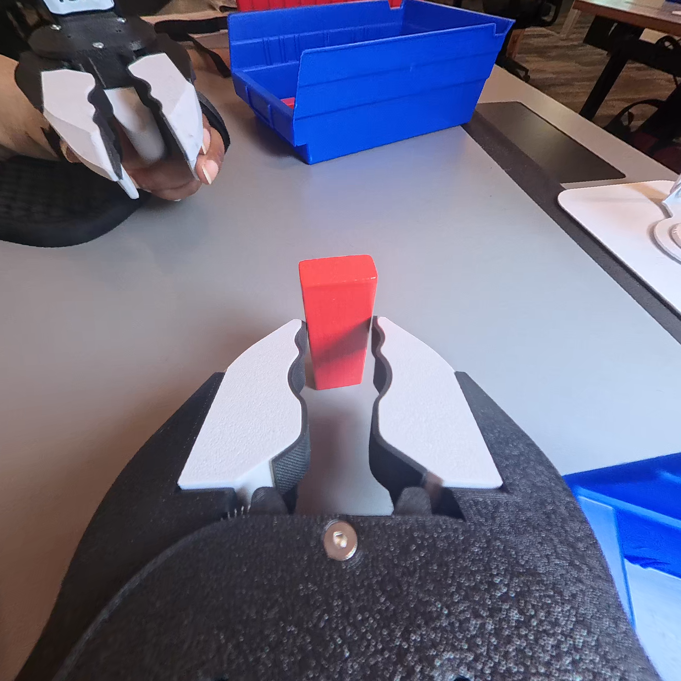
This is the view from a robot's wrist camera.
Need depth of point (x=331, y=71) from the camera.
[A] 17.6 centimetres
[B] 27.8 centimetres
[B]
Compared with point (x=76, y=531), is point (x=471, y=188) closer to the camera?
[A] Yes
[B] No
[B]
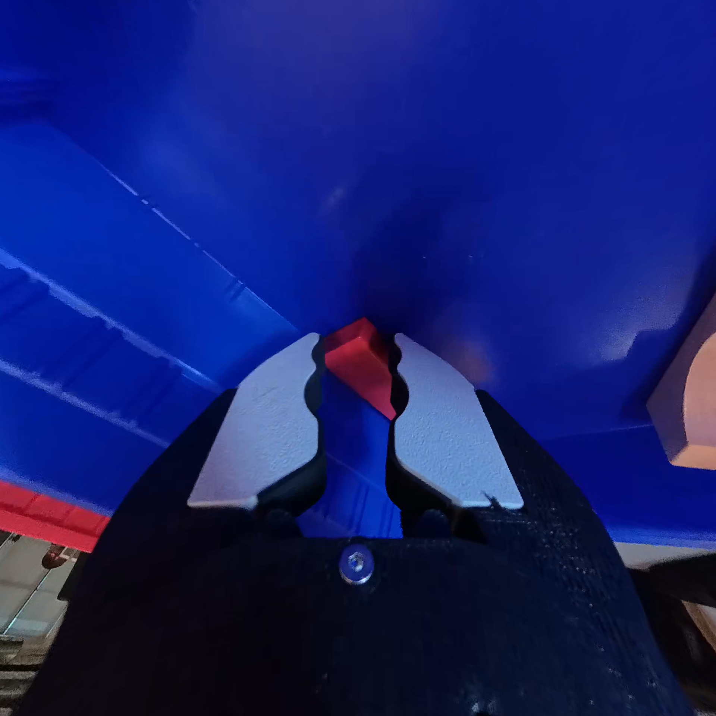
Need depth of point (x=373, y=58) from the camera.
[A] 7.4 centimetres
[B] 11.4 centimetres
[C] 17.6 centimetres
[A]
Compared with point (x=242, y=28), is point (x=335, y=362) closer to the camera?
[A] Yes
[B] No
[B]
